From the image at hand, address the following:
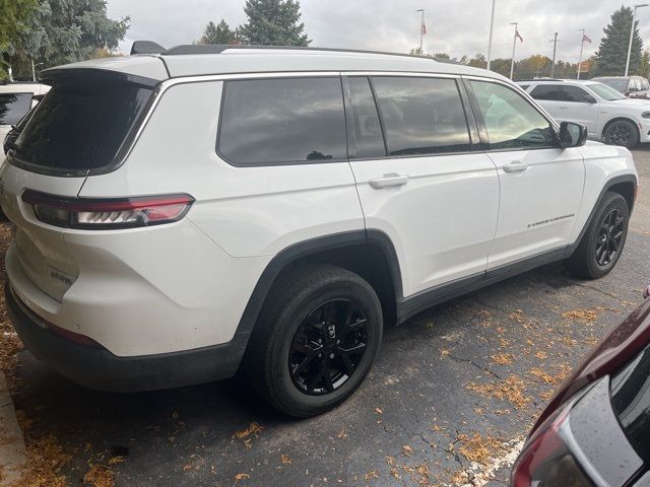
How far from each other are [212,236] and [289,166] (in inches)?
21.8

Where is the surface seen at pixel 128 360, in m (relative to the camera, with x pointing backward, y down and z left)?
(-2.20, 0.49, 0.81)

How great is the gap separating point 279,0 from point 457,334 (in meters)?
27.0

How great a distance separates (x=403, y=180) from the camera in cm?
294

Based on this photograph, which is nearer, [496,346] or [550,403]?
[550,403]

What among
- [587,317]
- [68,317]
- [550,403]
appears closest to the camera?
[550,403]

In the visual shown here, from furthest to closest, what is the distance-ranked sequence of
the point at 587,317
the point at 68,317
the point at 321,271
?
the point at 587,317 > the point at 321,271 > the point at 68,317

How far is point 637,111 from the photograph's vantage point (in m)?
13.0

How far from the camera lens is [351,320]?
2.88 metres

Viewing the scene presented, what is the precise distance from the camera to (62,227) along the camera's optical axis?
2105 millimetres

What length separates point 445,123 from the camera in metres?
3.39

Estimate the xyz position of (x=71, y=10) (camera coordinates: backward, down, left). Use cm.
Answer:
(-1486, -652, 709)

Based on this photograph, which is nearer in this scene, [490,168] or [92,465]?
[92,465]

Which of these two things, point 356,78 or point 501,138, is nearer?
point 356,78

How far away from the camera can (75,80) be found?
246 cm

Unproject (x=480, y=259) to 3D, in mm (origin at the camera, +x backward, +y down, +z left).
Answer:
(-3611, 107, -1060)

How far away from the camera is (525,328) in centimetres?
391

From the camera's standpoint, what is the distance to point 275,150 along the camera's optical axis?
254 cm

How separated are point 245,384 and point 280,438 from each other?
0.45 meters

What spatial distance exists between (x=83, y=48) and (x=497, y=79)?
1497 cm

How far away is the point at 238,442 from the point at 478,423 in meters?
1.26

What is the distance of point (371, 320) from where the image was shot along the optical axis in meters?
2.93

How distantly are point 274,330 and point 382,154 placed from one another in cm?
115
